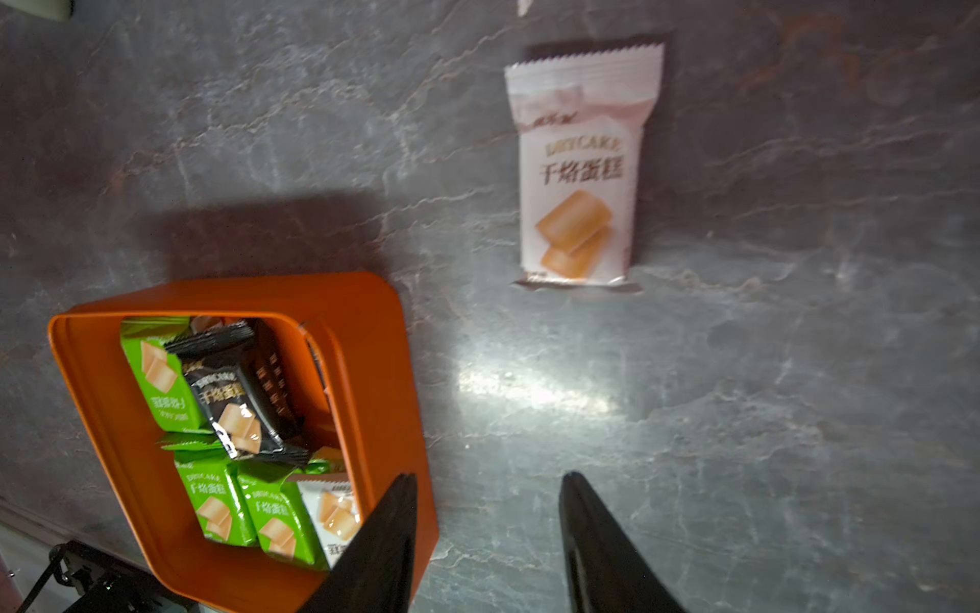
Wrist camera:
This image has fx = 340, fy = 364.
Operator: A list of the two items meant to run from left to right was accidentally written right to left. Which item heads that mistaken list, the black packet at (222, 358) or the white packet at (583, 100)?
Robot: The white packet
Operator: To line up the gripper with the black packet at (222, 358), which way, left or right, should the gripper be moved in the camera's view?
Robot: Left
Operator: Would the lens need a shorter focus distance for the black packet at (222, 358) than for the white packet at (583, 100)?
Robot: No
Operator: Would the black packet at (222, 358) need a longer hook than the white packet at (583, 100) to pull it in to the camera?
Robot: Yes
